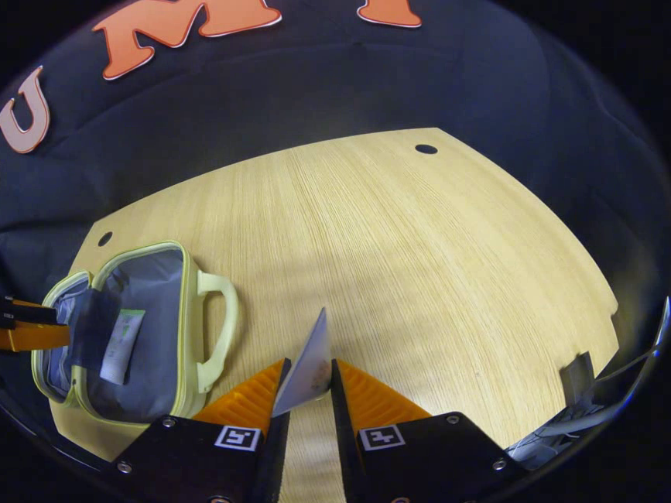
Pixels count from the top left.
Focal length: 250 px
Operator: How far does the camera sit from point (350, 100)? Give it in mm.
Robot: Roughly 496 millimetres
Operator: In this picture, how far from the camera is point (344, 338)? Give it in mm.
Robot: Roughly 280 millimetres
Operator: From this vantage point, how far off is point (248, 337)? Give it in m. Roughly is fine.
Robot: Roughly 0.29 metres
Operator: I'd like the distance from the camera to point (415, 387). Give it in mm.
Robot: Roughly 230 millimetres
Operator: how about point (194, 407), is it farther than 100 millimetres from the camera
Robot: Yes
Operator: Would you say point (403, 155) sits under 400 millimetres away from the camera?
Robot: No
